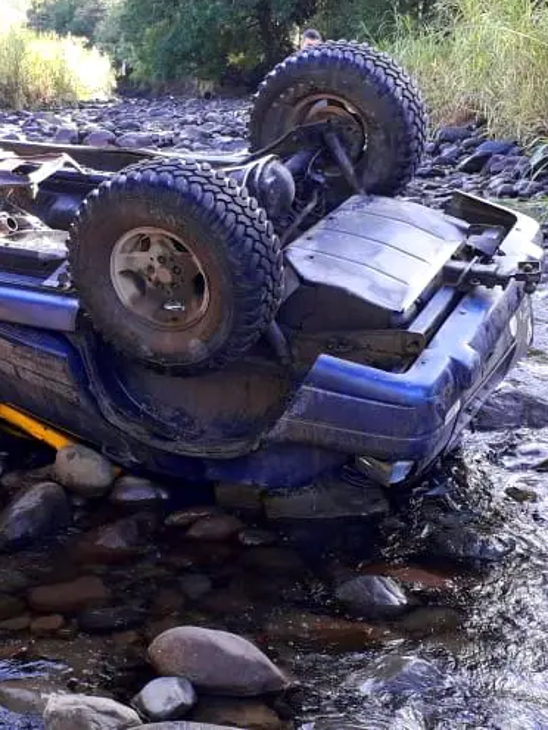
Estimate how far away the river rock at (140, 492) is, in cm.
419.1
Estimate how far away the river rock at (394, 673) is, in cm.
307.0
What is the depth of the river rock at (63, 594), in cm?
358.2
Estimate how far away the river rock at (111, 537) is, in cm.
388.9
